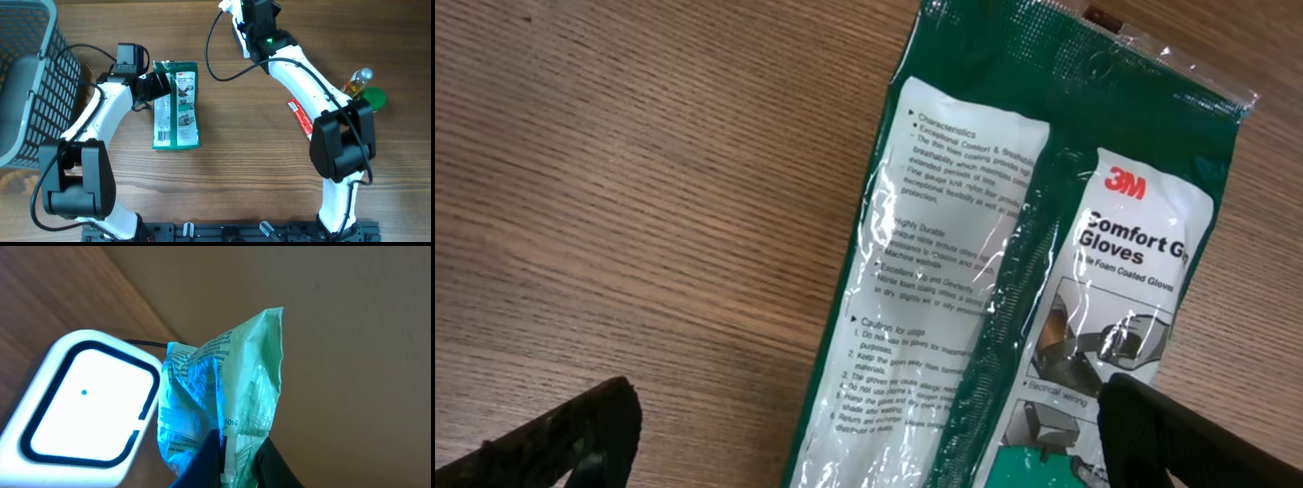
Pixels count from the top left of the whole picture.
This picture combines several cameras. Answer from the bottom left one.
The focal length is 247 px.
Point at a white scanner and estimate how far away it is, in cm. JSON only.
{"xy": [84, 404], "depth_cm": 17.1}
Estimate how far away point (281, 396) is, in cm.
35.4
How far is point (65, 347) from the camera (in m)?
0.160
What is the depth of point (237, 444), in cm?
8.2
